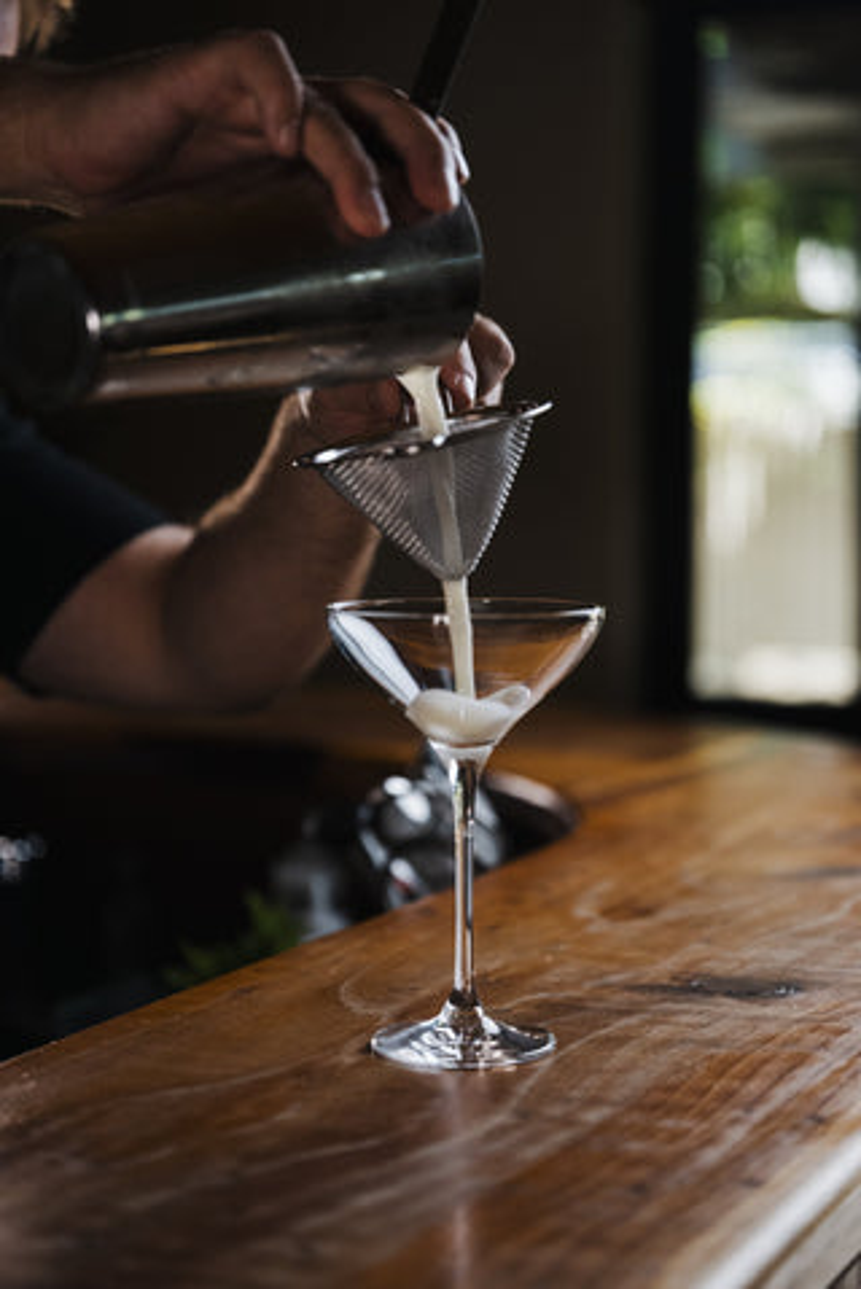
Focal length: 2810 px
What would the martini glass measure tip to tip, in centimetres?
17.4

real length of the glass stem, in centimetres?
9.5

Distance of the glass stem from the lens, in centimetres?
106.2

